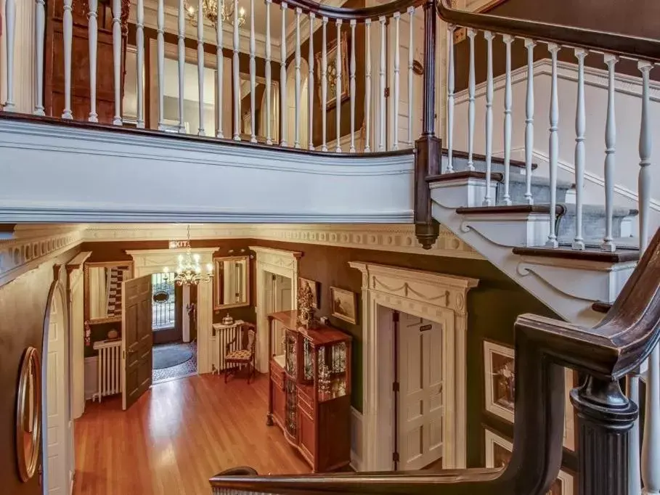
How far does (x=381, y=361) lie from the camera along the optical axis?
3.54m

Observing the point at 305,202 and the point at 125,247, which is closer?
the point at 305,202

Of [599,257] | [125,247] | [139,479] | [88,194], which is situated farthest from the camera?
[125,247]

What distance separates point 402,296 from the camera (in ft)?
10.3

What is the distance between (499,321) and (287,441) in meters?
3.16

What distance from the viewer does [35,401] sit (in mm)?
2312

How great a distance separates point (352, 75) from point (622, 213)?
1594 millimetres

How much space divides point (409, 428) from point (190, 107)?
19.5 ft

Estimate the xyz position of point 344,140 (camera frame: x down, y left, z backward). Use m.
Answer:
(-1.20, -0.16, -3.86)

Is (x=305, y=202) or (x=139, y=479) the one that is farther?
(x=139, y=479)

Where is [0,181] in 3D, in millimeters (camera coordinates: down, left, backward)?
(-220, 1103, -1154)

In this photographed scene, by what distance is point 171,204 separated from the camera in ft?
4.67

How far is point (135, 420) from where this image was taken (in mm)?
4770

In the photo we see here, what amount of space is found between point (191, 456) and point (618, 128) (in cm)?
501

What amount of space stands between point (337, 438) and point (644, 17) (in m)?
4.23

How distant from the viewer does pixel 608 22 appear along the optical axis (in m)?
2.23

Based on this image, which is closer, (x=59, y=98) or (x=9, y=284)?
(x=9, y=284)

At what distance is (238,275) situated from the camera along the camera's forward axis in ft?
21.4

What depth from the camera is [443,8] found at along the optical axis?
5.47ft

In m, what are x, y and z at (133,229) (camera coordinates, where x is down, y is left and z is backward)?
(-0.28, 3.04, -5.34)

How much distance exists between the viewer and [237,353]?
6.11m

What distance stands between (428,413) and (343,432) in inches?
37.6

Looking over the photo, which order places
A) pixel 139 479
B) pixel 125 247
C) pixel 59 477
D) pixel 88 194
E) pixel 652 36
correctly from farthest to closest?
pixel 125 247, pixel 139 479, pixel 59 477, pixel 652 36, pixel 88 194
